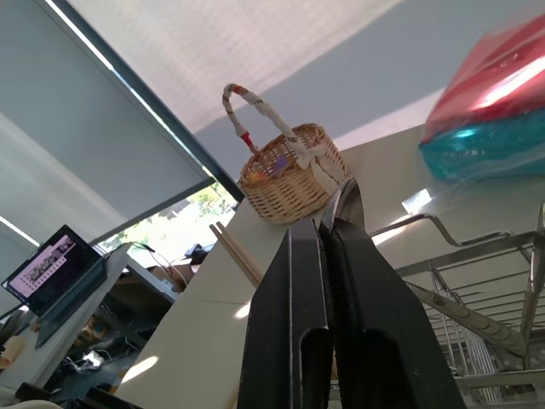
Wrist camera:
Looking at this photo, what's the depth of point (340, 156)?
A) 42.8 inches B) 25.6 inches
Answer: B
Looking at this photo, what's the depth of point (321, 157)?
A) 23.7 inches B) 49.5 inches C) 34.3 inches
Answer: A
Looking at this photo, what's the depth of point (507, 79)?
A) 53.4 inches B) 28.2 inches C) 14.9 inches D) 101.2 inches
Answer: C
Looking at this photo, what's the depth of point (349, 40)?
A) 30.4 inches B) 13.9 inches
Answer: A
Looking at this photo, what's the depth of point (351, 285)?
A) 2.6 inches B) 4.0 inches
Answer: A
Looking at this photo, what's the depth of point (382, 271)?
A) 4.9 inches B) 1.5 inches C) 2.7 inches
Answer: C
